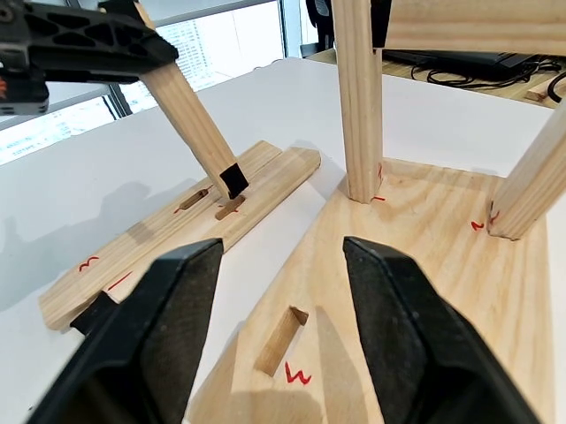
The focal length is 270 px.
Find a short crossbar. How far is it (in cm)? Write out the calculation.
Position in the image: (190, 115)
Opposite edges: (182, 140), (213, 120)
Apparent size = sqrt((213 - 182)**2 + (140 - 120)**2) = 37 px
True size ~ 2.6 cm
Depth = focal length * true size / apparent size = 270 * 2.6 / 37 = 19.0 cm
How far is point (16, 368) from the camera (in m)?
0.17
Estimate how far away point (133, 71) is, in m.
0.15
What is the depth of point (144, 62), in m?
0.15
